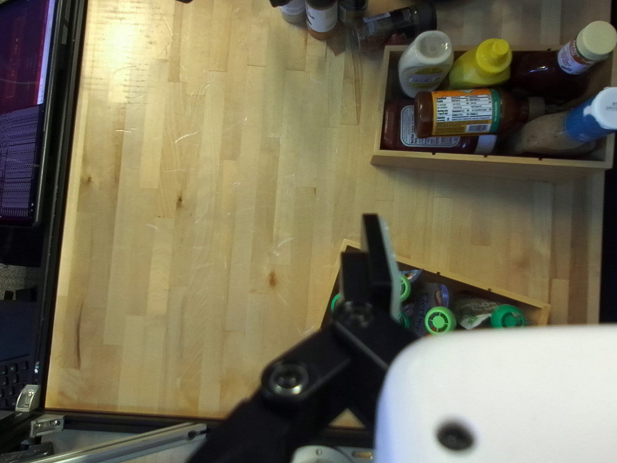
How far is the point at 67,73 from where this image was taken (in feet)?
2.16

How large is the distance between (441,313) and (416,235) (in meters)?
0.18

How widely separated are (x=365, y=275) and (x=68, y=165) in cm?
65.2

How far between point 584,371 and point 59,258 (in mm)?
705

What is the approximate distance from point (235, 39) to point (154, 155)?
20.6 centimetres

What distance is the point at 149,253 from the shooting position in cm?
65.1

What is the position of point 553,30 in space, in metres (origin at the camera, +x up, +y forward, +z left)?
(0.292, 0.633, -0.357)

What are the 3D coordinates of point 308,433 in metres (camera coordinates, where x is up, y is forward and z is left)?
(-0.047, 0.106, 0.000)

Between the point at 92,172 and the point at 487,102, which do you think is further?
the point at 92,172

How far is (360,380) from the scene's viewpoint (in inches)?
4.52

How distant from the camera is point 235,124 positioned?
65.2 cm

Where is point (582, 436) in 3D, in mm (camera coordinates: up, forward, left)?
(-30, 65, -41)

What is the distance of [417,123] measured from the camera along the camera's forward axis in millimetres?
550

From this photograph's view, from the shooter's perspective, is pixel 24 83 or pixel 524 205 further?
pixel 24 83

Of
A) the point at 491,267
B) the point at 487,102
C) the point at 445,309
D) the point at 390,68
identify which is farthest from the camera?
the point at 491,267

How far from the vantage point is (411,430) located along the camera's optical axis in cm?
7.4

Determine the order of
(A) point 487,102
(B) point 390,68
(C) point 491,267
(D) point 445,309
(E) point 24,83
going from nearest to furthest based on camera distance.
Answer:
(D) point 445,309, (A) point 487,102, (B) point 390,68, (C) point 491,267, (E) point 24,83

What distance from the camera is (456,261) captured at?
627 mm

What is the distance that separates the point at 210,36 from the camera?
25.95 inches

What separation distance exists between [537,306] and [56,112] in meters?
0.69

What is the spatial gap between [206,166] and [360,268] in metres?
0.55

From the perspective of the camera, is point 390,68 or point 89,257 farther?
point 89,257

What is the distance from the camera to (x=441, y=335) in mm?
94
